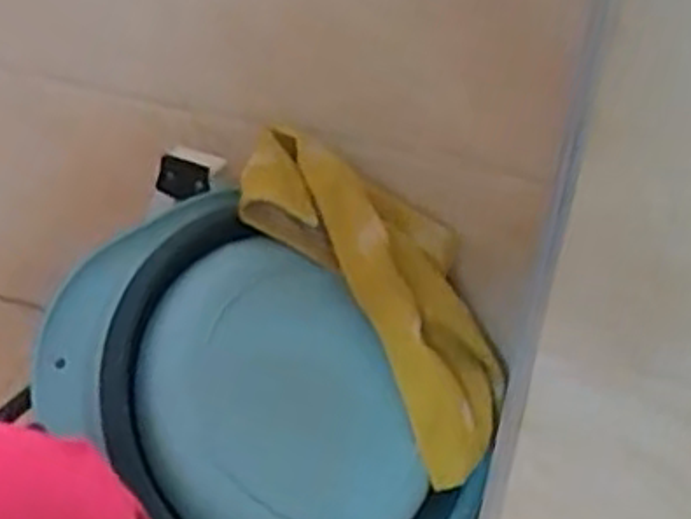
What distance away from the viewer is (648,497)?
28.74 inches

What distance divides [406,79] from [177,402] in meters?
0.40

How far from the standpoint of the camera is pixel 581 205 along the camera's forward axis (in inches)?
25.07

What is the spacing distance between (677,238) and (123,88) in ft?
1.82

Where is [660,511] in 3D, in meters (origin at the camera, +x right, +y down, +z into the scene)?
(0.237, 0.190, 0.734)

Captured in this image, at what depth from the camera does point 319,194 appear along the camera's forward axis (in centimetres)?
80.8

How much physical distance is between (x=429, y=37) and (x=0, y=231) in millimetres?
531

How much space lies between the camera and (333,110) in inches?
42.05

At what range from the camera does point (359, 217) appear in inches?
31.63

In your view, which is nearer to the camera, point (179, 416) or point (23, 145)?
point (179, 416)

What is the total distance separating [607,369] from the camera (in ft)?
2.23

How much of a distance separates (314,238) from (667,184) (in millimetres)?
317

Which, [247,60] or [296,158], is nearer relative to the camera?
[296,158]

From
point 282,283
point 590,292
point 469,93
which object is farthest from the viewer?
point 469,93

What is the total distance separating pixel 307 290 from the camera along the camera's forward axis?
0.79 metres

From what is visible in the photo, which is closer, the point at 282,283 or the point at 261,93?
the point at 282,283

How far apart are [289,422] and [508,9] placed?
39.2cm

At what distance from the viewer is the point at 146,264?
77.3cm

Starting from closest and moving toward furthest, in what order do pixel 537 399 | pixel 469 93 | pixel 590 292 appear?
1. pixel 590 292
2. pixel 537 399
3. pixel 469 93

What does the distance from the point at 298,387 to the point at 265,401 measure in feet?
0.09

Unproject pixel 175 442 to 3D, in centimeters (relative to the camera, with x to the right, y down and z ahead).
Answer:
(-12.7, 13.8, 74.7)

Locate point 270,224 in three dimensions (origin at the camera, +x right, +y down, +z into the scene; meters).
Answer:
(-0.061, -0.028, 0.808)

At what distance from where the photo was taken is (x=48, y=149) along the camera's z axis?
102.4 cm
